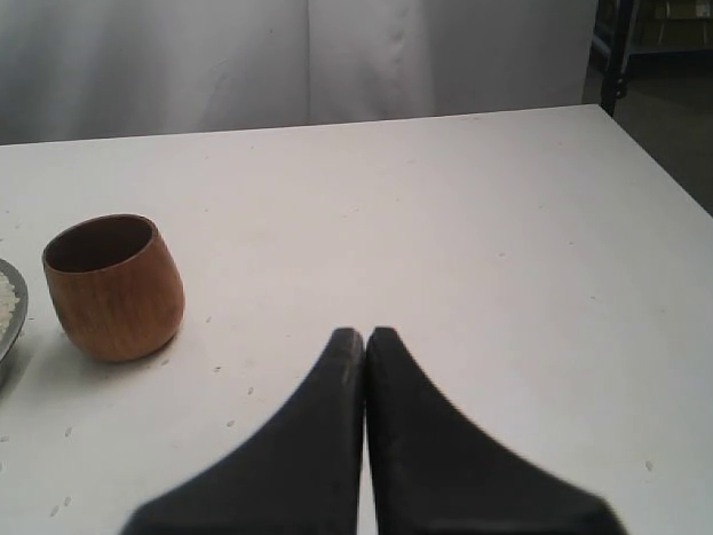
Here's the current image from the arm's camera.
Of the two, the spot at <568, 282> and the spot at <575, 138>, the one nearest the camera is the spot at <568, 282>.
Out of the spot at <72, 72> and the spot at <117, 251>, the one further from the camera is the spot at <72, 72>.
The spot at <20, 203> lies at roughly 54.7 centimetres from the camera.
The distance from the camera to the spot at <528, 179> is 54.1 centimetres.
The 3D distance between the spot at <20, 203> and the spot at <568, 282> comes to 50.2 centimetres.
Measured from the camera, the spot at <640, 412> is 32.3 centimetres away.
